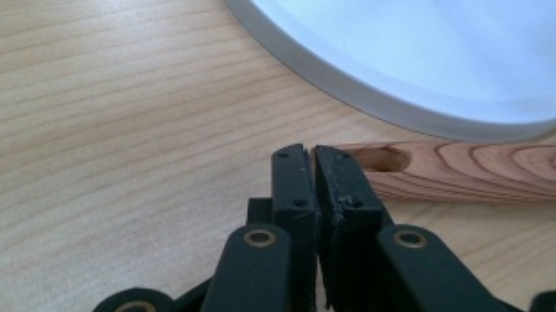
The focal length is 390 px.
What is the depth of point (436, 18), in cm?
17.3
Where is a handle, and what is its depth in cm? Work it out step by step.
Pixel: (445, 171)
Edges: (493, 202), (494, 146)
Apparent size = √((494 - 493)² + (202 - 146)²) = 56 px
Real size ≈ 1.8 cm
Depth = focal length × real size / apparent size = 390 × 1.8 / 56 = 12.5 cm
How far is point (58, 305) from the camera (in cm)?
9.2
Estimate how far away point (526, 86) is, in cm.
16.2
